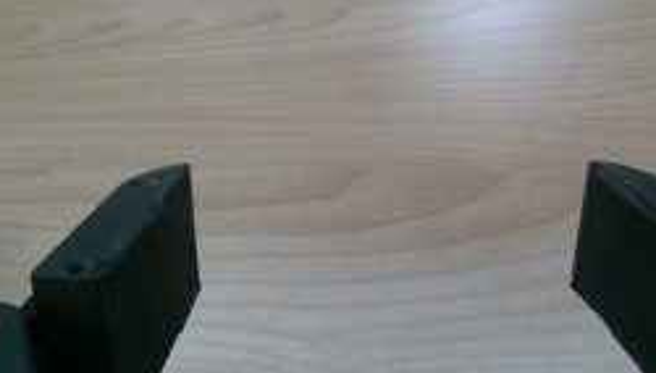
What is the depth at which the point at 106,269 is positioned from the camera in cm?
7.0

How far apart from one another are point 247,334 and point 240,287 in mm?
17

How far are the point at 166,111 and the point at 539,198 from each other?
16.0cm

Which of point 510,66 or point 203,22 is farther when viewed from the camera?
point 203,22

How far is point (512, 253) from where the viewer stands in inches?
7.48

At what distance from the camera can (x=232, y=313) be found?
0.194 m

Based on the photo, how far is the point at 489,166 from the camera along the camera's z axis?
8.31 inches

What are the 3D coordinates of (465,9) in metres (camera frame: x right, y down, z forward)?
(0.064, -0.083, 0.262)

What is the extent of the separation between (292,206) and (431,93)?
2.98 inches

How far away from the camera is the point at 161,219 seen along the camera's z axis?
87mm

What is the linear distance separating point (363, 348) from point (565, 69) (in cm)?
14.1

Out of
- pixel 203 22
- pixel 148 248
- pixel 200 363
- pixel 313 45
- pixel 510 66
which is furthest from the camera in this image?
pixel 203 22

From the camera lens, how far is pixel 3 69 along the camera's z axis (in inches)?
11.39

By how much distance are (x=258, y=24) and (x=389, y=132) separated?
0.317 feet

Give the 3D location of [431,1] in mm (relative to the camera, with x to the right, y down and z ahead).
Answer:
(50, -89, 269)

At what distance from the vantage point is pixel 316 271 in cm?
19.8

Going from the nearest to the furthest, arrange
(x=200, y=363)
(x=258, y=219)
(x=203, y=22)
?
(x=200, y=363) < (x=258, y=219) < (x=203, y=22)

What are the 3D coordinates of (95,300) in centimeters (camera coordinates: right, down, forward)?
(-2.8, 1.4, 7.0)

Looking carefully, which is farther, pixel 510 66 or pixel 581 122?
pixel 510 66

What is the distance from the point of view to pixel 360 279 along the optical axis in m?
0.193

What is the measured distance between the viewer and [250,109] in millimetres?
246

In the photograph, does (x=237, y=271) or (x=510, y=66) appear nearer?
(x=237, y=271)

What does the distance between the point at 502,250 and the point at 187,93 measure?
0.153 metres
